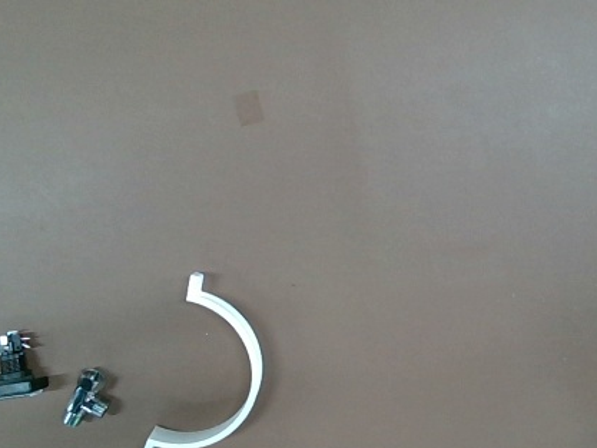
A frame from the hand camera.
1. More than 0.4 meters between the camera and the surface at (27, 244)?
yes
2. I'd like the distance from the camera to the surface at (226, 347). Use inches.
about 21.7 inches
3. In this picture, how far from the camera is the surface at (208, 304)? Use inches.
about 21.1 inches
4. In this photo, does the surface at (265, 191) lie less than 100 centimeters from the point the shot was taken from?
yes
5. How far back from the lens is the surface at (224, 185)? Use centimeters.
about 54.3 centimeters
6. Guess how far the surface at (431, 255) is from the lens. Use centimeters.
about 53.4 centimeters
